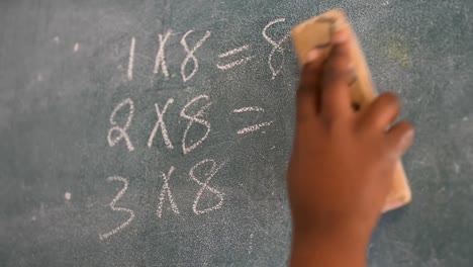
### What would you say the width of the chalkboard eraser at (x=360, y=86) is? Give it in centimeters.
Around 4.7 centimetres across.

### How long would the chalkboard eraser at (x=360, y=86) be if I held it up to a ruler? Give it in centimeters.
It's about 14.5 centimetres long.

### The chalkboard eraser at (x=360, y=86) is how far from the camera? Give it in centimeters.
That's 43.8 centimetres.

